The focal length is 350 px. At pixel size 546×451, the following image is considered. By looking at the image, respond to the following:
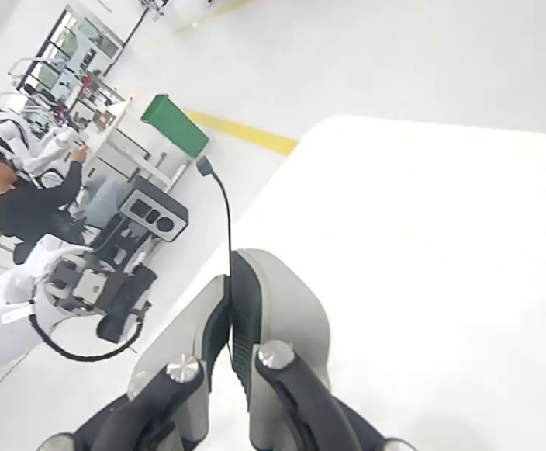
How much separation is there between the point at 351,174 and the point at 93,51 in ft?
20.91

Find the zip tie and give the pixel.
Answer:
[229,215]

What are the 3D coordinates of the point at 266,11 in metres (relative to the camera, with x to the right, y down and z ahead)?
(-0.104, -1.937, 3.518)

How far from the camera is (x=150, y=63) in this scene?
5154mm

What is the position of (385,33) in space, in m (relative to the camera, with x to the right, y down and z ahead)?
(0.548, -0.955, 2.021)

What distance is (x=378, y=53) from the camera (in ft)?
6.41

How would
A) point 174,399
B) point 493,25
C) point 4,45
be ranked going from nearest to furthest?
1. point 174,399
2. point 493,25
3. point 4,45

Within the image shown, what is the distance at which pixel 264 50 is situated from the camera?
10.033 feet

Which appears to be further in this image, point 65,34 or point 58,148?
point 65,34

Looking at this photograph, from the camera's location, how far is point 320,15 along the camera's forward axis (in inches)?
105.35

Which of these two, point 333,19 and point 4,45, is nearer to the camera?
point 333,19

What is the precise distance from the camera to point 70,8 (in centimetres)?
554.9

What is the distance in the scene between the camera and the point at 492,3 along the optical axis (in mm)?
1626

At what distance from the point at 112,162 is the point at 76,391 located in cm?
191.4

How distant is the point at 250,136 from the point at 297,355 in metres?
2.38

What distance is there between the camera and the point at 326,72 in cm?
220.8

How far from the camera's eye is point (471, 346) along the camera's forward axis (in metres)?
0.29

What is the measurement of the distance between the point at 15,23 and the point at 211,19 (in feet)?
10.29
